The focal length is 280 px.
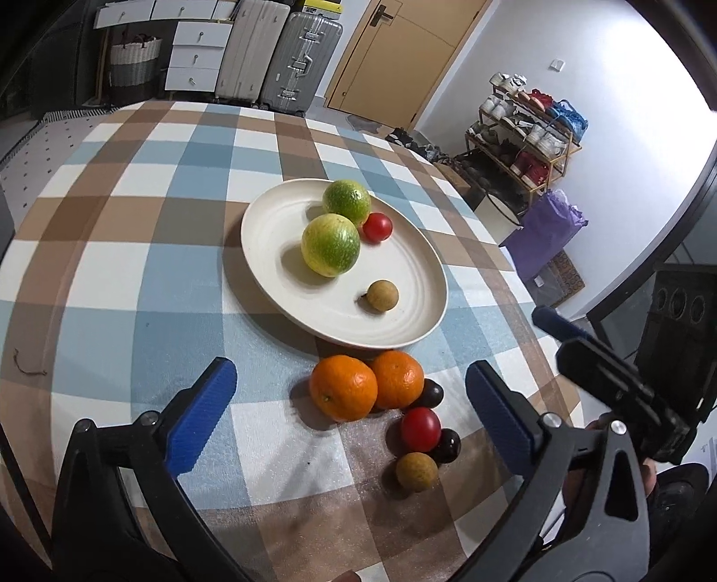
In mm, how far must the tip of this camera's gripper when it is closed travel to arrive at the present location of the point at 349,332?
112

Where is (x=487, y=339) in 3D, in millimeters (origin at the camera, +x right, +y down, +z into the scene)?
(182, 79, 330)

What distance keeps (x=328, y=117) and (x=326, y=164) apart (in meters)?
2.199

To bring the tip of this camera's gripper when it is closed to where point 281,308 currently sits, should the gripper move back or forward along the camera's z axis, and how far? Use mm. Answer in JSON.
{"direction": "forward", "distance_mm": 70}

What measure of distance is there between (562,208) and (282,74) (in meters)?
2.139

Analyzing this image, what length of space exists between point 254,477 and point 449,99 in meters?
3.204

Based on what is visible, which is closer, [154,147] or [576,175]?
[154,147]

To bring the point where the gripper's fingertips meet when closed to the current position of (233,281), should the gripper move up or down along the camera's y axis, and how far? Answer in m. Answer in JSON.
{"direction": "up", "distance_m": 0.034}

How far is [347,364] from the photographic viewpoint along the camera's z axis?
18.1cm

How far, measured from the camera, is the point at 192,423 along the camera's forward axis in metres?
0.069

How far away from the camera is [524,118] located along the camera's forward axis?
138.4 centimetres

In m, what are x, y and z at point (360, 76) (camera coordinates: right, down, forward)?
(0.091, -2.023, 2.188)

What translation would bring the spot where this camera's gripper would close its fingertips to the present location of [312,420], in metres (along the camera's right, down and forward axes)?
(-0.029, 0.069, 0.055)

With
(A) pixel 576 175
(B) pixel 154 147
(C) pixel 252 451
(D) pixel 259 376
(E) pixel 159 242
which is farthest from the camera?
(A) pixel 576 175

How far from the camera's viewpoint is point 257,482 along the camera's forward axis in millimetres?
139

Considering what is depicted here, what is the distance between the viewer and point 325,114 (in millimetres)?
2235

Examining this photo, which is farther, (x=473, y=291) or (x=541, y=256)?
(x=541, y=256)

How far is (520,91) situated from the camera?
4.273 ft

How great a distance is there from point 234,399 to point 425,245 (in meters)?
0.283

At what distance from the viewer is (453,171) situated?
6.132 ft

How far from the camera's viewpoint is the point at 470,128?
1.792m

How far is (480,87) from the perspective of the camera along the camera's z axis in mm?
1955

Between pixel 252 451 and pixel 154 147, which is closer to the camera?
pixel 252 451

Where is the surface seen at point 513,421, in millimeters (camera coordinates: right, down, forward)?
(52, 45, 68)

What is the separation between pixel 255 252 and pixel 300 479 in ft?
0.651

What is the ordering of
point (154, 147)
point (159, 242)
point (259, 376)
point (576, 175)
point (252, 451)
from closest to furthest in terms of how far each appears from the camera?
point (252, 451)
point (259, 376)
point (159, 242)
point (154, 147)
point (576, 175)

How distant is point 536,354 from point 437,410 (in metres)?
0.255
